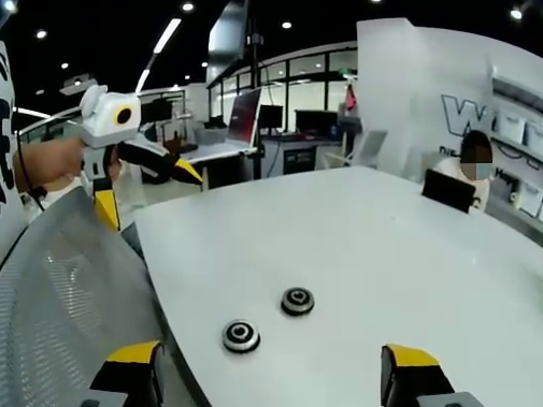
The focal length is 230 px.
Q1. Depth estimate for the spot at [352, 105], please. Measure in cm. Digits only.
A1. 228.4

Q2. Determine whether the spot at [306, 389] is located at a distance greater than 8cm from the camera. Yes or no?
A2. Yes.

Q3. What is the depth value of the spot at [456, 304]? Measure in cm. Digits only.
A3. 25.9

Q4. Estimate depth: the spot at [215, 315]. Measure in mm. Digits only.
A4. 263

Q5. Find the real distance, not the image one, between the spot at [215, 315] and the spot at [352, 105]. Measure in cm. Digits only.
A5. 257.7

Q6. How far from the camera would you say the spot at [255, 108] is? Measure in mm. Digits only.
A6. 784

